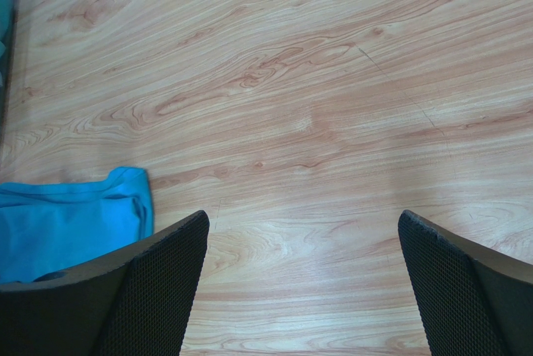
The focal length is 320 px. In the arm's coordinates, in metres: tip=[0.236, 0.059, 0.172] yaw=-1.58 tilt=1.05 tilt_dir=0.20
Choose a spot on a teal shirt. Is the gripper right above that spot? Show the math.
Teal shirt: pixel (61, 230)
Spot straight below the gripper: (366, 216)
Offset right in the picture: about -0.394 m
Offset up in the picture: about -0.017 m
Picture right, in the arm's axes = (cos(yaw), sin(yaw)) = (cos(-1.58), sin(-1.58)) = (-0.009, -1.000)
Picture up, in the arm's axes = (-sin(yaw), cos(yaw)) = (1.000, -0.009)
Move = offset right * picture right + offset up * picture up = -0.394 * (-0.009, -1.000) + (-0.017) * (1.000, -0.009) = (-0.013, 0.394) m
Goal = tip + move = (0.236, 0.059) + (-0.013, 0.394) = (0.223, 0.453) m
Distance to move = sqrt((-0.013)^2 + 0.394^2) = 0.394 m
Lined up (within 0.02 m)? 0.394 >= 0.02, so no
